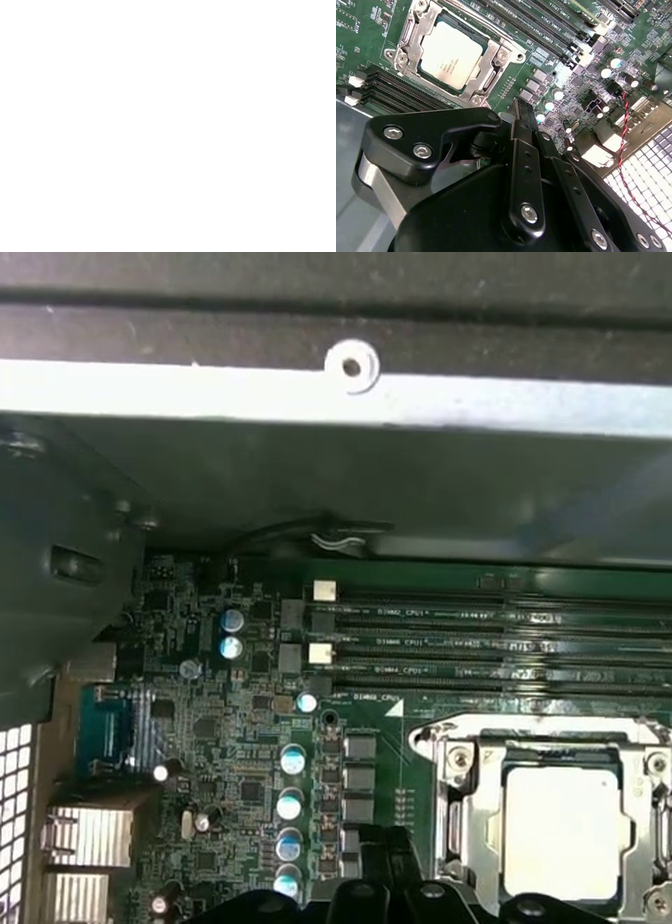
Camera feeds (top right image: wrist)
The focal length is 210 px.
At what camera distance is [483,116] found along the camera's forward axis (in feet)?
0.36

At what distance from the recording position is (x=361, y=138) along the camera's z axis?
0.18 m

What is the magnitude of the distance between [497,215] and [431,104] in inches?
5.91

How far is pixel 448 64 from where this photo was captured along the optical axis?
0.548 feet

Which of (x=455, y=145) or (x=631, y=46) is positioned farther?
(x=631, y=46)

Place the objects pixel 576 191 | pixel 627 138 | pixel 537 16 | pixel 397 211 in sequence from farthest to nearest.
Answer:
pixel 627 138
pixel 537 16
pixel 576 191
pixel 397 211

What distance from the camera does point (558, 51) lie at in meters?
0.16

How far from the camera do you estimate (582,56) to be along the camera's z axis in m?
0.15

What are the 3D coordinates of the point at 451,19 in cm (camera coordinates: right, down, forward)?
(-3.9, -7.8, 15.4)

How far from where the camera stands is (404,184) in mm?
69

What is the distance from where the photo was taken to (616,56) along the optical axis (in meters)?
0.17

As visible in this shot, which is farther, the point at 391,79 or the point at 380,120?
the point at 391,79

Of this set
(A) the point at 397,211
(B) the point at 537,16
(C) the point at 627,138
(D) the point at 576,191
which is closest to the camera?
(A) the point at 397,211

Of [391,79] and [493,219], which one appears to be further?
[391,79]

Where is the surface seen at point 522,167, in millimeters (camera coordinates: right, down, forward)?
(8, 17, 83)

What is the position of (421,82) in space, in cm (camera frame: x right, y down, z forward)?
(-7.3, -3.8, 18.3)

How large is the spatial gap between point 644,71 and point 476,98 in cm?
14.2

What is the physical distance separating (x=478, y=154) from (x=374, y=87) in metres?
0.14

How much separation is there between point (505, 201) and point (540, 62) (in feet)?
0.43

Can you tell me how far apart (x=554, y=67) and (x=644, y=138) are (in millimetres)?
92

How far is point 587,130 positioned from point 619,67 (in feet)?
0.20

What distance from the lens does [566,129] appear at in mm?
188

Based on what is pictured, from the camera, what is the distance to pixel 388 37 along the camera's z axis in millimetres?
167
